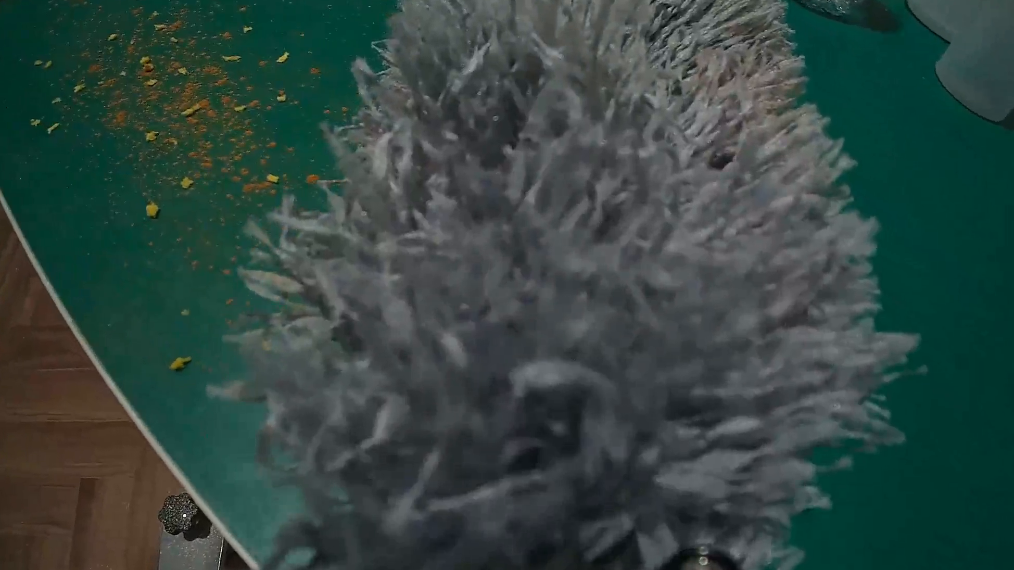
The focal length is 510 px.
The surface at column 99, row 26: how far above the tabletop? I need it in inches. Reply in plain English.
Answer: It's 0.0 in up.
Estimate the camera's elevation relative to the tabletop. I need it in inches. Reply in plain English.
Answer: The camera is at 4.6 in.
